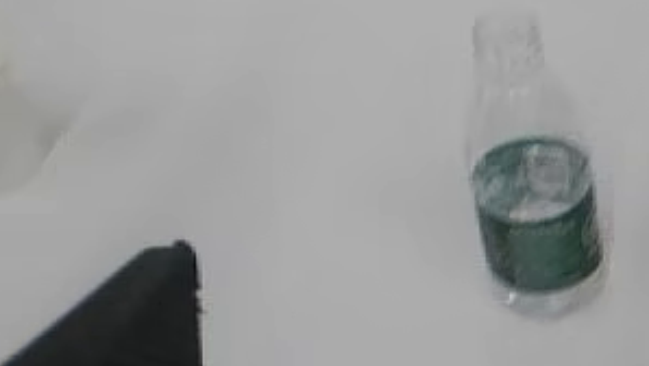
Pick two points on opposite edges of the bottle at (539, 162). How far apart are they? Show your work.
Real size ≈ 5.6 cm
Edge pixels: (471, 174), (589, 154)
Size in the image = √((589 - 471)² + (174 - 154)²) = 120 px
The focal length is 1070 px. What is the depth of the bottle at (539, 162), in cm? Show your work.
Depth = focal length · real size / size in the image = 1070 · 5.6 / 120 = 49.9 cm
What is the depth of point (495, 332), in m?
0.54
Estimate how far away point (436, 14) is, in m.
0.75
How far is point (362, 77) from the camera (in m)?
0.70
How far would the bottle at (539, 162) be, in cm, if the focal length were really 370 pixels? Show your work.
Depth = focal length · real size / size in the image = 370 · 5.6 / 120 = 17.3 cm
